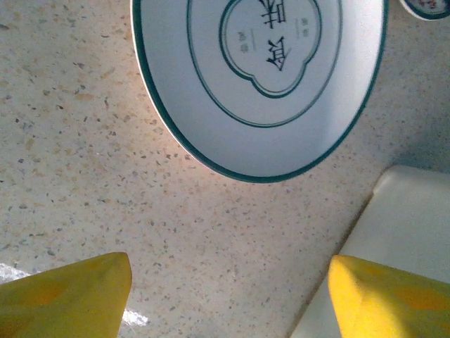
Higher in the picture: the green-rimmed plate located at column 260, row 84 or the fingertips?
the green-rimmed plate located at column 260, row 84
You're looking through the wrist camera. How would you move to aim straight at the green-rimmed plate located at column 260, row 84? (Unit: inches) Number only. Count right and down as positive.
[0.8, -1.6]
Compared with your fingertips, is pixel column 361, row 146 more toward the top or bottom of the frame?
top
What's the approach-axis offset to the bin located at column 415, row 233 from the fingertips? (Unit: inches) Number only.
4.6
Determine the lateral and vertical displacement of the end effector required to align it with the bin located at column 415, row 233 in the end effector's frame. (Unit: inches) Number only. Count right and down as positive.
[6.3, 3.2]
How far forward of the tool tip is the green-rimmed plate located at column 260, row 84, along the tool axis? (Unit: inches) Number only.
4.6
